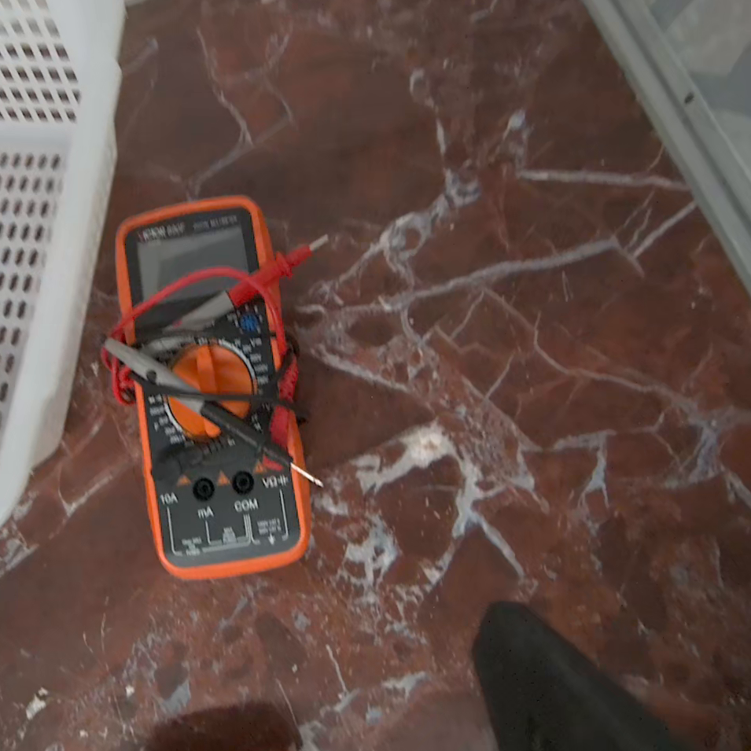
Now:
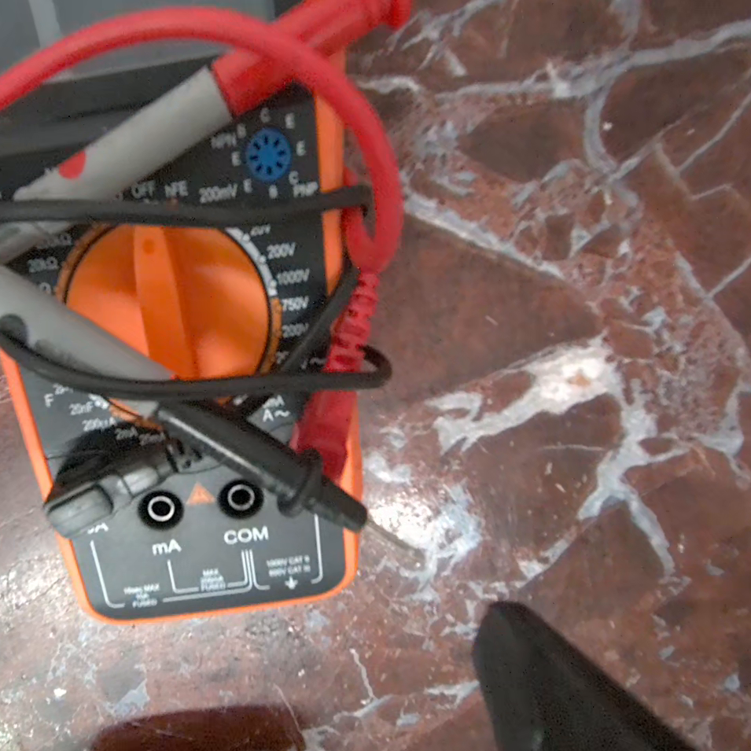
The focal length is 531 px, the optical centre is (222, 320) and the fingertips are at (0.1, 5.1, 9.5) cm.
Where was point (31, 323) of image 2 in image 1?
[158, 374]
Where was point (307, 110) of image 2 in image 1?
[262, 304]
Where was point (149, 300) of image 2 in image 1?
[202, 375]
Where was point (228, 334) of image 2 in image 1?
[235, 393]
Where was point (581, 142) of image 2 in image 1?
[401, 328]
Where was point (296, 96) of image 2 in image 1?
[258, 300]
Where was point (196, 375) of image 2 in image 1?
[220, 397]
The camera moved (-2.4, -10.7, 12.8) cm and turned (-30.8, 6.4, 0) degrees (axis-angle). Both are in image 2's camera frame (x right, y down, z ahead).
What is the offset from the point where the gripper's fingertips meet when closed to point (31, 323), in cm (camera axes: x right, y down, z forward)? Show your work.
Match in image 1: (158, 374)
Lens distortion: small
With the camera's turn undone = (158, 374) rotated by (30.8, -6.4, 0) degrees = (86, 70)
Shift in y = 70 - 323 = -253 px
Pixels from centre = 70 - 320 = -250 px
Depth = (focal length * move down - pixels from centre * move ahead) / shift = (531 * (-10.7) - (-250) * 12.8) / (-253) = (-5681.7 - (-3200)) / (-253) = -2481.7 / (-253) = 9.8 cm
Right of the camera = (x - centre x) * depth / focal length = (31 - 222) * 9.8 / 531 = -3.5 cm
Down from the camera = (y - centre y) * depth / focal length = (323 - 320) * 9.8 / 531 = 0.1 cm
Offset = (right, down, depth) - fingertips = (-3.5, 0.1, 9.8) - (0.1, 5.1, 9.5) = (-3.6, -5.0, 0.3) cm
Between the fingers? no
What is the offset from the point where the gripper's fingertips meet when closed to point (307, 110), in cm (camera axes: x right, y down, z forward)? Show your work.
Match in image 1: (262, 304)
Lens distortion: small, but non-square pixels can throw off triangulation
Estimated depth ~ 9.8 cm
Right of the camera ~ 1.6 cm
Down from the camera ~ -3.6 cm
Offset = (right, down, depth) - fingertips = (1.6, -3.6, 9.8) - (0.1, 5.1, 9.5) = (1.5, -8.7, 0.3) cm
Between the fingers? no
